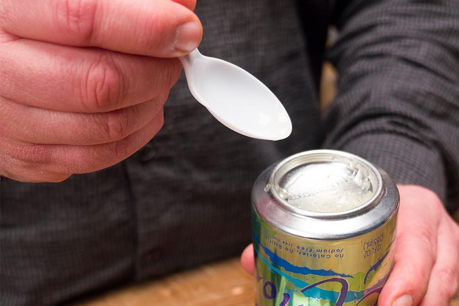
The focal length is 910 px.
The spoon bowl lies at roughly 393mm from the camera.
The longest visible dimension of the spoon bowl is 56mm.
